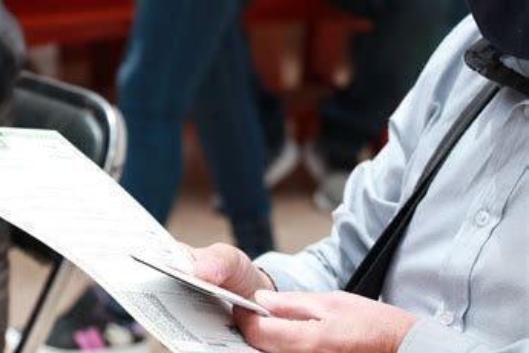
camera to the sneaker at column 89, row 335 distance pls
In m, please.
3.173 m
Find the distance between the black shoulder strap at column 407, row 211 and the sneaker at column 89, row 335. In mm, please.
1518 mm
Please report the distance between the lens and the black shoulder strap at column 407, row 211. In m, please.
1.695 m
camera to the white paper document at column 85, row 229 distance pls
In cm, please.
155.8 cm
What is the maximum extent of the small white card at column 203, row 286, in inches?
4.3 in
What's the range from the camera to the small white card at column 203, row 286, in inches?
60.2 in
